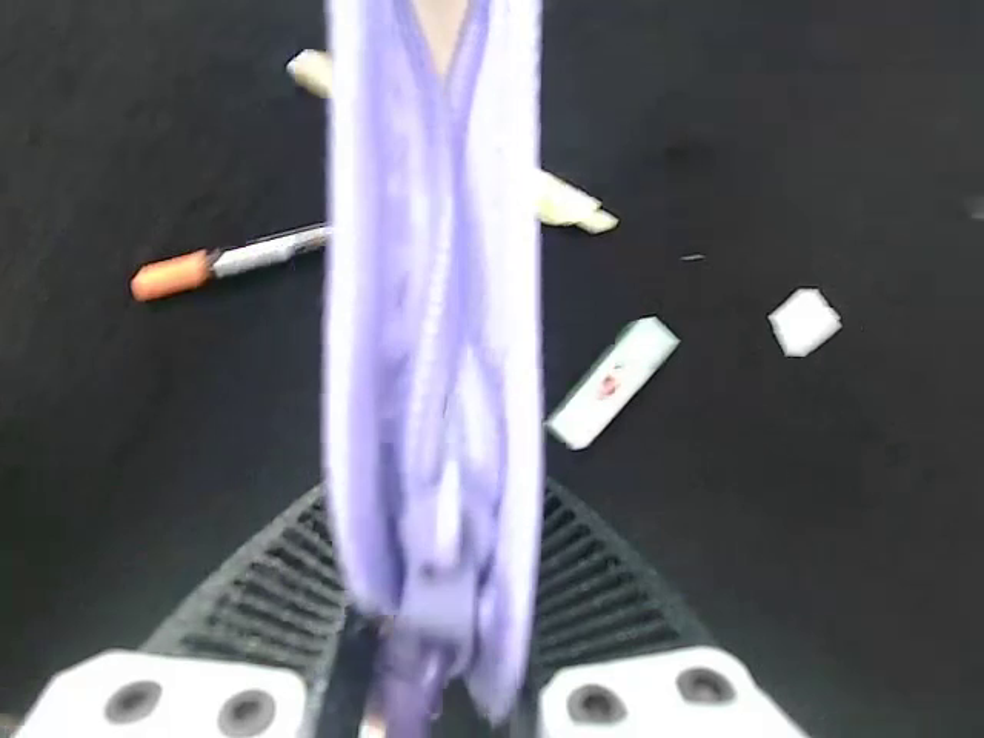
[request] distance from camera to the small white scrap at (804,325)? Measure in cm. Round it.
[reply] 32 cm
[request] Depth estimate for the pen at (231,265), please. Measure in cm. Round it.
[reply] 28 cm
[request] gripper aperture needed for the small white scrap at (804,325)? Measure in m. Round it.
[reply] 0.03 m
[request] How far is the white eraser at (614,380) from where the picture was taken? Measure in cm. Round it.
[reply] 29 cm
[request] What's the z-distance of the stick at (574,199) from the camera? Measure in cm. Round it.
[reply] 30 cm
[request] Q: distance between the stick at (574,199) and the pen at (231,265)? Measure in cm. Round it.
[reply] 15 cm
